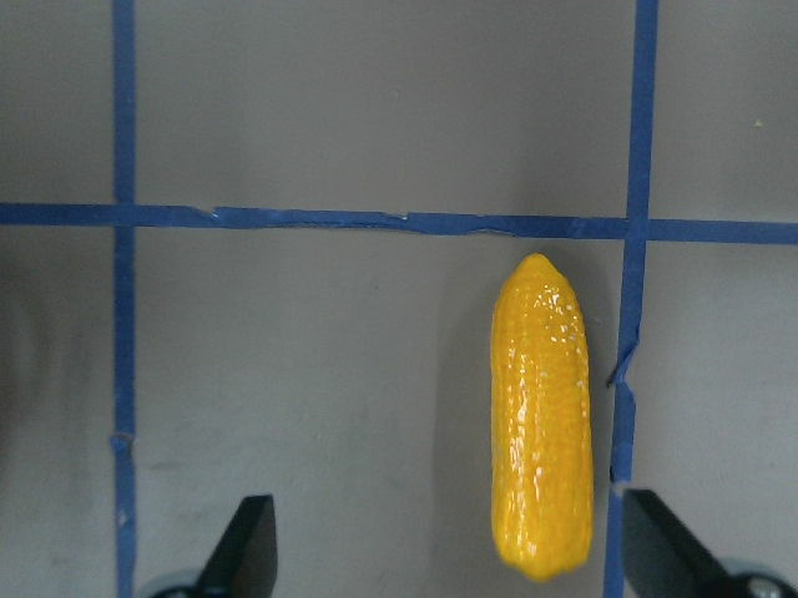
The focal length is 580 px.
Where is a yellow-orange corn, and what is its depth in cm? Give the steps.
Pixel: (539, 348)
Endpoints: (491, 417), (589, 416)
Span in the image = √((589 - 491)² + (417 - 416)²) = 98 px
Real span ≈ 4.0 cm
Depth = focal length · real span / span in the image = 580 · 4.0 / 98 = 23.7 cm
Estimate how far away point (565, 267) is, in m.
0.267
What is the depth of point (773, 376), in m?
0.270
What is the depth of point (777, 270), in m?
0.266
